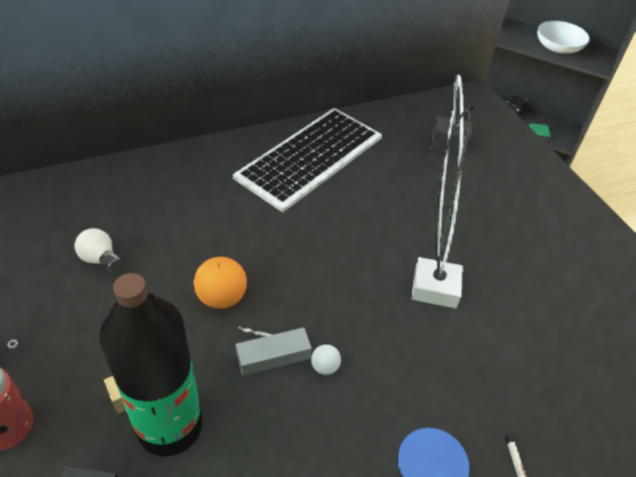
Which object has the greater depth, point x=428, y=1 or the bottle at x=152, y=368? -> point x=428, y=1
Which object has the greater depth, the keyboard at x=306, y=159 or the ball at x=326, y=359? -> the keyboard
Which object has the greater depth, the block at x=273, y=351 or point x=136, y=297? -> the block at x=273, y=351
Which object has the greater depth, point x=200, y=333 or point x=295, y=169? -> point x=295, y=169
